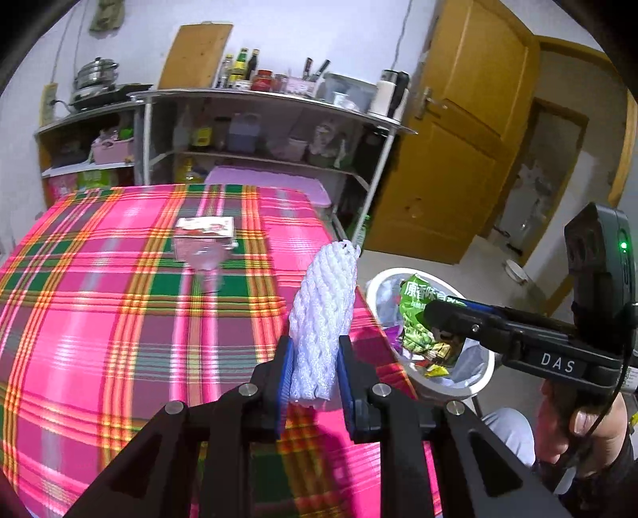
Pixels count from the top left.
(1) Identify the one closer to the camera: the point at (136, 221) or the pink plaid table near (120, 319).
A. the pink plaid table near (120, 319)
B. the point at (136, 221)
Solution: A
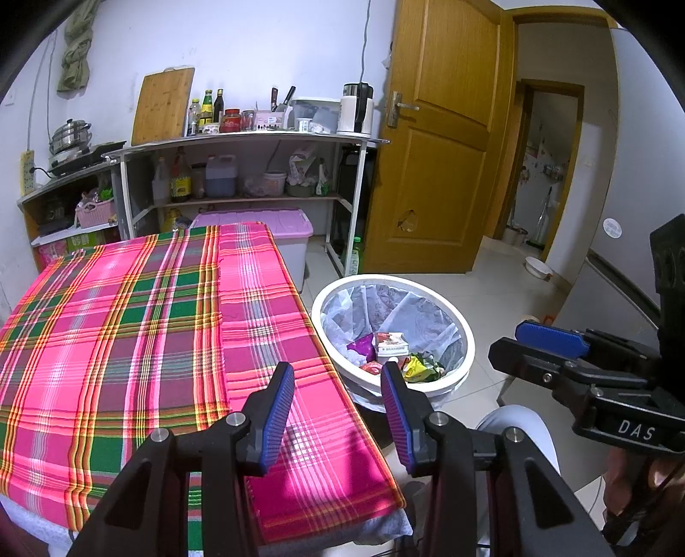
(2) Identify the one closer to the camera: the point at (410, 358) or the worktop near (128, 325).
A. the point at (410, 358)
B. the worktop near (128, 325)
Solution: B
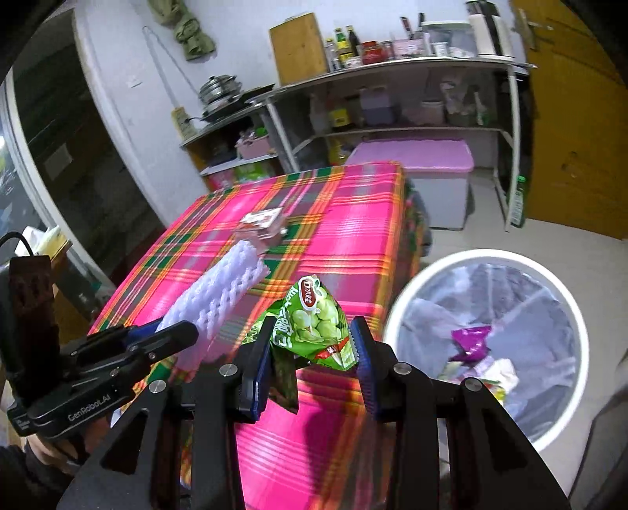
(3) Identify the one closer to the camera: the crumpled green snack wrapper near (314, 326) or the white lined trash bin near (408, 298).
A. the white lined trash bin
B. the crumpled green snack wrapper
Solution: B
